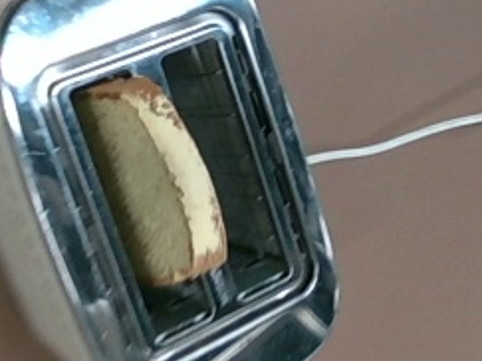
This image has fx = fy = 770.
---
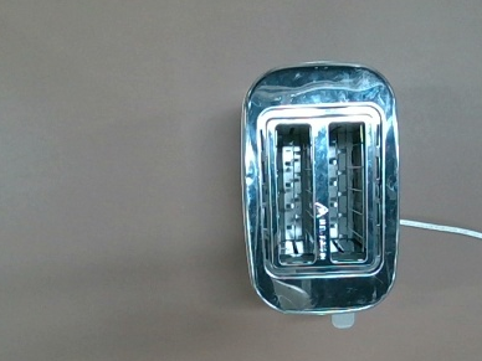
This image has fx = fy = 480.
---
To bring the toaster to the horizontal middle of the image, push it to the left.
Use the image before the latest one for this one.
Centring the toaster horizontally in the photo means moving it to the right.
